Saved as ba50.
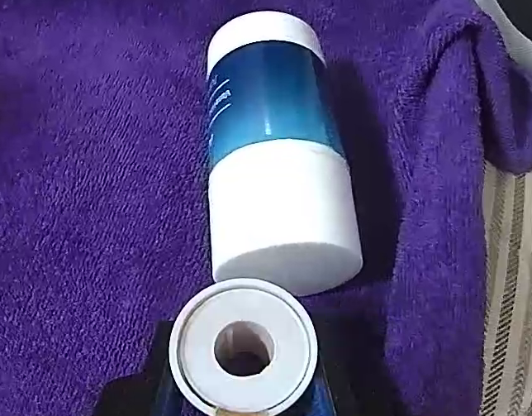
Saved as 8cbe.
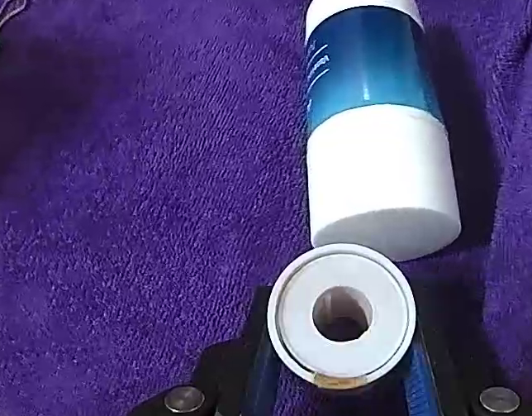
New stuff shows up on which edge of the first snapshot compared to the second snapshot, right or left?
right
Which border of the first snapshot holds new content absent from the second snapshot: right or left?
right
